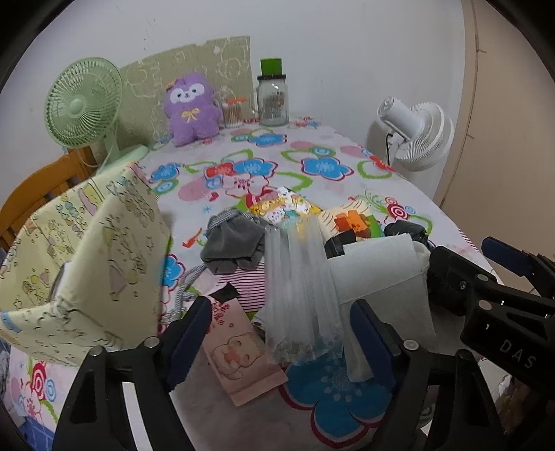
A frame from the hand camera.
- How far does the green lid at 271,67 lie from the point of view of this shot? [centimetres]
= 38.9
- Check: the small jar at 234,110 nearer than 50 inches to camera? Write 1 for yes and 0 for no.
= 1
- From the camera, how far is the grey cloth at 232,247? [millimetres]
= 169
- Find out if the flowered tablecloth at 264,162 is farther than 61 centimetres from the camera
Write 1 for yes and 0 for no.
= 0
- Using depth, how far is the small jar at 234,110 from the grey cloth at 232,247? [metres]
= 0.485
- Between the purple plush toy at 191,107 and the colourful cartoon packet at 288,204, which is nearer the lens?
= colourful cartoon packet
